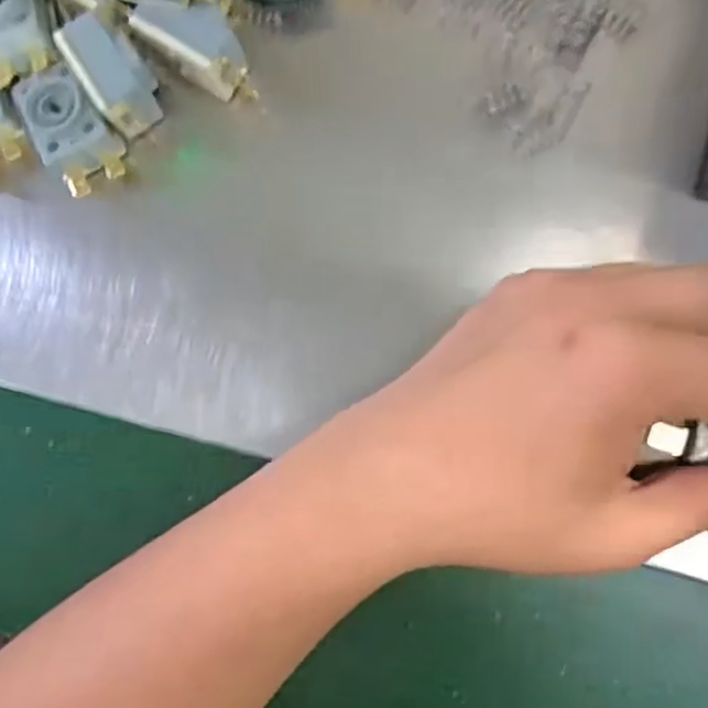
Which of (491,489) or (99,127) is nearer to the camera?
(491,489)

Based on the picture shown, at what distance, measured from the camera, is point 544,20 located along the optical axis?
0.27 meters

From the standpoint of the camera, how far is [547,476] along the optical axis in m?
0.19

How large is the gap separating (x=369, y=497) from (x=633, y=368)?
80 mm

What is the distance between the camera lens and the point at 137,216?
0.29 metres

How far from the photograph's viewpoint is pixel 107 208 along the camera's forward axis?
28.9cm

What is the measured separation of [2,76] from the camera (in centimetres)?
28.3

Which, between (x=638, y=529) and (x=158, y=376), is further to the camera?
(x=158, y=376)

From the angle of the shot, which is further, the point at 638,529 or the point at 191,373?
the point at 191,373

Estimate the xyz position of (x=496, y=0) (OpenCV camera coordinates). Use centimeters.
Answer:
(5.5, -13.6, 27.8)

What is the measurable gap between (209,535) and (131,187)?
0.14 m

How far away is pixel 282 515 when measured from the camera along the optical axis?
218 mm

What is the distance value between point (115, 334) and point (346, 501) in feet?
0.43

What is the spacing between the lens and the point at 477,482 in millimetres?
196

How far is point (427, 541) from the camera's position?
0.20 m

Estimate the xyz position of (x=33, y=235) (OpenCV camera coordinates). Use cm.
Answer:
(-12.7, -4.7, 29.6)

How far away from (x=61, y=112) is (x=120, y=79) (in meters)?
0.03

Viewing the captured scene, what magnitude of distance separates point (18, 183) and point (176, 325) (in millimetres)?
88

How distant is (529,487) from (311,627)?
89 millimetres

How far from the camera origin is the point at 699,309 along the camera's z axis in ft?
0.64

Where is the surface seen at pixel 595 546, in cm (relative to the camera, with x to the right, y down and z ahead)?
(6.9, 5.5, 20.2)
